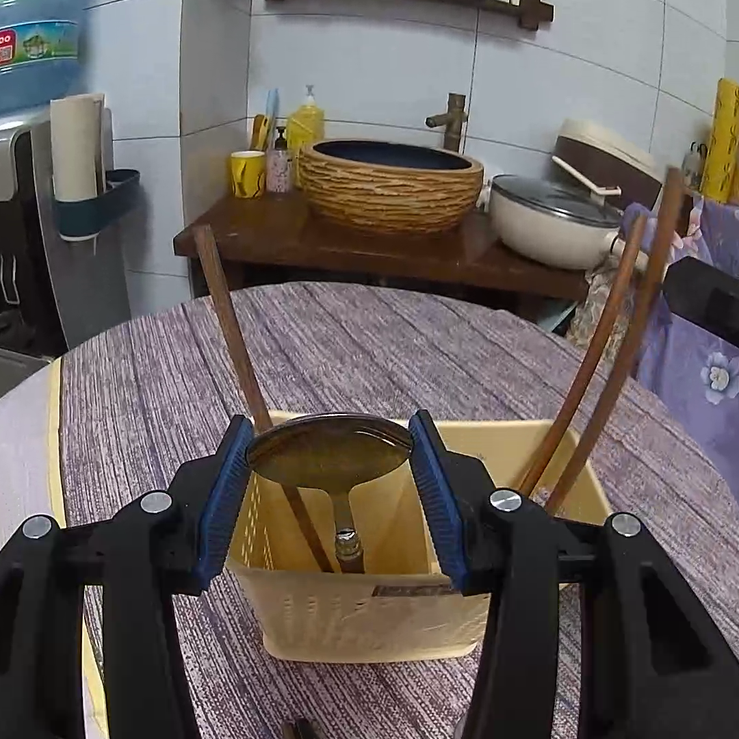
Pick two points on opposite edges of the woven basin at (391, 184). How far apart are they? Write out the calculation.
Actual span ≈ 34.9 cm
Opposite edges: (297, 179), (478, 196)
Span in pixels = √((478 - 297)² + (196 - 179)²) = 182 px
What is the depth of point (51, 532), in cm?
6.2
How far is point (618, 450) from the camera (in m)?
0.336
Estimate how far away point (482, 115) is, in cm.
96.1
